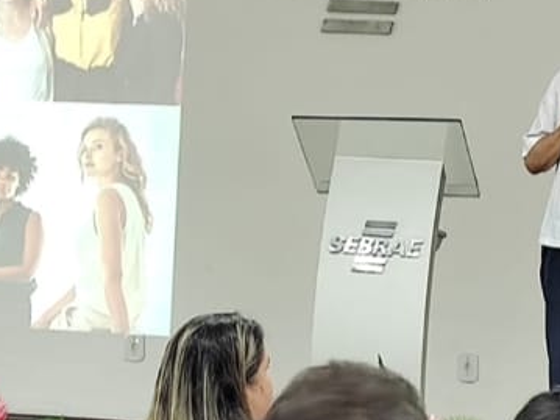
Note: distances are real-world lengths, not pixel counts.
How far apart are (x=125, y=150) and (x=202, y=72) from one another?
0.45m

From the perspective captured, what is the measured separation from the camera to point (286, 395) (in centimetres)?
144

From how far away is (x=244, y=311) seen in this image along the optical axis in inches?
228

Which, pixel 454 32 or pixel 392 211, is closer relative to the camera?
pixel 392 211

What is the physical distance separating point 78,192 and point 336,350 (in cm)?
240

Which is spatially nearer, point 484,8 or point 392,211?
point 392,211

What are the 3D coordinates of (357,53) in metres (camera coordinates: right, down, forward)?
(0.31, -0.62, 5.69)

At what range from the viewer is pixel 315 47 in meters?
5.73

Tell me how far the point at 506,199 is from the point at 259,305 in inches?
42.2

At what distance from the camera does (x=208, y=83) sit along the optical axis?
5.82 m

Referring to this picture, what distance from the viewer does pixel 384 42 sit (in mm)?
5675

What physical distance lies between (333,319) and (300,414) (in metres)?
2.36

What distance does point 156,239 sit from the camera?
19.2 ft

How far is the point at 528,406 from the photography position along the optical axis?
1661mm

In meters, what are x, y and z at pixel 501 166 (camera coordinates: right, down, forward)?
(0.87, -0.17, 5.63)

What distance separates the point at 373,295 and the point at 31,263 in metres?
2.57

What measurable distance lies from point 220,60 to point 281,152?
45 centimetres

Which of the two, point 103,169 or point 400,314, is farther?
point 103,169

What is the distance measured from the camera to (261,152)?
228 inches

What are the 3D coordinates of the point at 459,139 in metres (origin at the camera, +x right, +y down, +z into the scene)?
(0.48, -0.19, 3.87)

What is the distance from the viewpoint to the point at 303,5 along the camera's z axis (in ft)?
18.8
